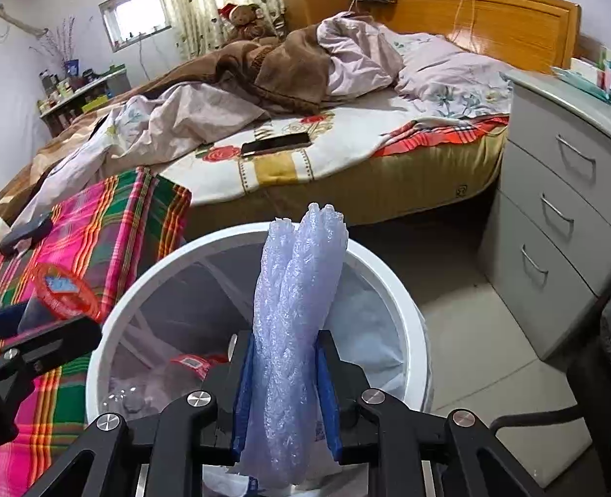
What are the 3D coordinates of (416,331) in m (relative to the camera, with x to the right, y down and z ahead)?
(0.067, 0.048, 0.168)

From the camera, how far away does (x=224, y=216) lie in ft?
1.904

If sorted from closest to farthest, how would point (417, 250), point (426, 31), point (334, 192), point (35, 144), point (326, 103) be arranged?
point (334, 192) < point (326, 103) < point (417, 250) < point (426, 31) < point (35, 144)

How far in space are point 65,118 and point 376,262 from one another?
2.776 m

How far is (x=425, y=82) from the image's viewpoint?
2.269 feet

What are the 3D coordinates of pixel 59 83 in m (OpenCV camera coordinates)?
(-2.039, -1.471, 1.639)

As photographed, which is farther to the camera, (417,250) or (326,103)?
(417,250)

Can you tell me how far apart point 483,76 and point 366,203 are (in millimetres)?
519

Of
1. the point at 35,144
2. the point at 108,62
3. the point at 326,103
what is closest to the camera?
the point at 326,103

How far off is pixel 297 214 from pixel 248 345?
51.6cm

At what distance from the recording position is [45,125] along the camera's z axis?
64.51 inches

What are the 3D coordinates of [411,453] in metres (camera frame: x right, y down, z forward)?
(0.025, 0.045, 0.054)

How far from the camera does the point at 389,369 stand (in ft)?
0.607

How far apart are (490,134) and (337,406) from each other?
0.743 meters

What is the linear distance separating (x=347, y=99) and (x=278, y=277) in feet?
2.717

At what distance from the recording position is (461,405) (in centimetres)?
54.5

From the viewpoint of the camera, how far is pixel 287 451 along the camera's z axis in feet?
0.287

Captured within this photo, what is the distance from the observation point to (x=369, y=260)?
0.706ft

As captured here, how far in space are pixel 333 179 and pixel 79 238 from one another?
45.3 cm

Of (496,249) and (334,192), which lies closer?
(334,192)

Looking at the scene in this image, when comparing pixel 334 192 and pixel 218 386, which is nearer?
pixel 218 386

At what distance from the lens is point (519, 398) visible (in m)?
0.516

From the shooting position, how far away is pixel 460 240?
89.0 centimetres
